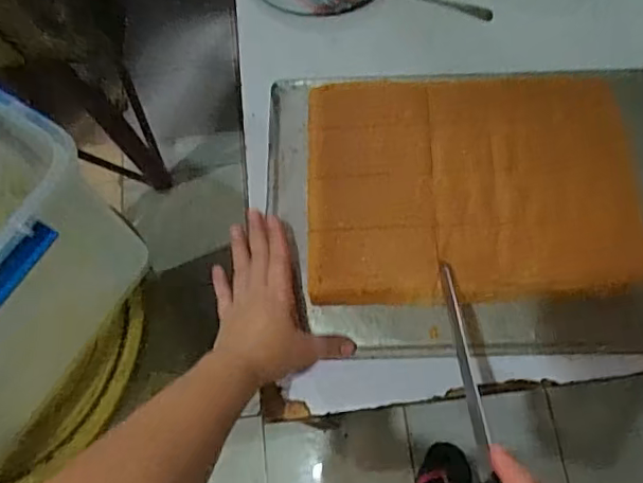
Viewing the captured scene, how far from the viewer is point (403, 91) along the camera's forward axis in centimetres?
61.4

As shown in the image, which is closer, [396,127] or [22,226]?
[22,226]

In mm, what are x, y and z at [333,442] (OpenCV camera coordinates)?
(26, 419, 1260)

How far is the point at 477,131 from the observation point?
0.59 m

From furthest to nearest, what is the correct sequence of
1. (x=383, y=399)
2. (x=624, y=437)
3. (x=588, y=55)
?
(x=624, y=437), (x=588, y=55), (x=383, y=399)

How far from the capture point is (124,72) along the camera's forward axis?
135.1cm

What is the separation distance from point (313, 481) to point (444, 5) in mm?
951

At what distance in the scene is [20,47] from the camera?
2.776 ft

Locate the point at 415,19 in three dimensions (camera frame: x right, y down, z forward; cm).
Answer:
(11.8, -27.7, 72.0)

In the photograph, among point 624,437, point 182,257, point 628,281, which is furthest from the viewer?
point 182,257

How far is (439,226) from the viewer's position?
1.837 feet

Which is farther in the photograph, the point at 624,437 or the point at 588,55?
the point at 624,437

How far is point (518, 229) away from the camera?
550 mm

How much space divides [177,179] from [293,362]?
3.443 feet

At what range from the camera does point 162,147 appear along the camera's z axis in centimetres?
146.6

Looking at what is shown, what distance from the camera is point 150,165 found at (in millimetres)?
1438

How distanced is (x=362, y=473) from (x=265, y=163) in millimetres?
811

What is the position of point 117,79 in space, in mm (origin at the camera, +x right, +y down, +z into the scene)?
(-458, -365, 1341)

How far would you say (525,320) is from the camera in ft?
1.92

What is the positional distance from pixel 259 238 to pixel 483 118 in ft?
0.85

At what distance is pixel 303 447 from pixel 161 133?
0.80 m

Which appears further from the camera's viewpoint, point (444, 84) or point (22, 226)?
point (444, 84)

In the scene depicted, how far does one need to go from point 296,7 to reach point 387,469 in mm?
920
